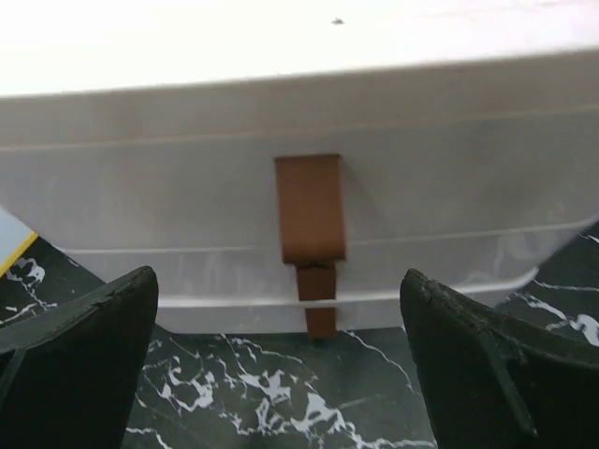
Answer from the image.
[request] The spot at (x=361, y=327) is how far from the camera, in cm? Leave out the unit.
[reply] 30.9
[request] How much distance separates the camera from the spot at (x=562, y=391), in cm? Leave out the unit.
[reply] 6.4
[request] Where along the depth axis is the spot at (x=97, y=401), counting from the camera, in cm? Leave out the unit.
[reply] 9.9
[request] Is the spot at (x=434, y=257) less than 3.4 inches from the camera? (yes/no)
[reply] no
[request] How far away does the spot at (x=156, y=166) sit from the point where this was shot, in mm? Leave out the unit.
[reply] 137
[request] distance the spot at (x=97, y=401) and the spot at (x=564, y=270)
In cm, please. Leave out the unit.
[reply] 34.6
